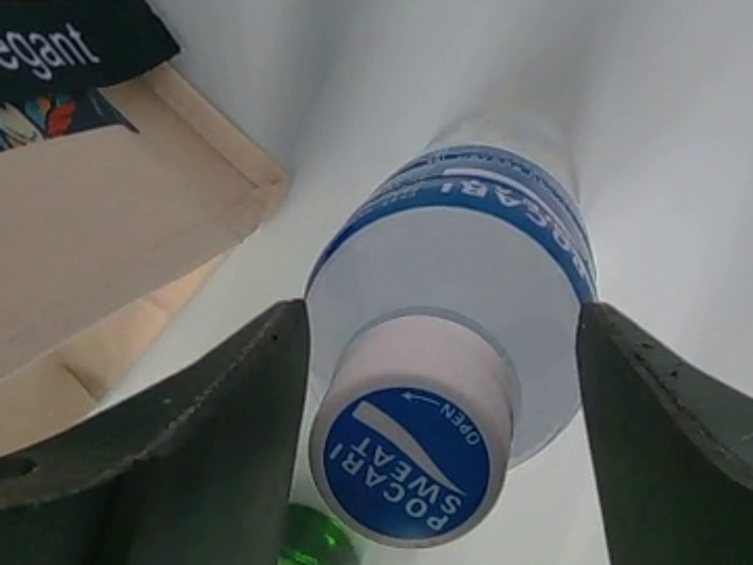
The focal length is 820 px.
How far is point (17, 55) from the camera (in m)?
0.243
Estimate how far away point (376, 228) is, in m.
0.154
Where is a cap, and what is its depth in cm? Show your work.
Position in the image: (411, 428)
Edge pixels: (379, 541), (452, 322)
Span in pixels = √((452 − 379)² + (541 − 322)²) = 231 px
Actual span ≈ 3.5 cm
Distance from the camera = focal length × actual span ÷ span in pixels = 820 × 3.5 ÷ 231 = 12.4 cm
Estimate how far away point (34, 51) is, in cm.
25.5
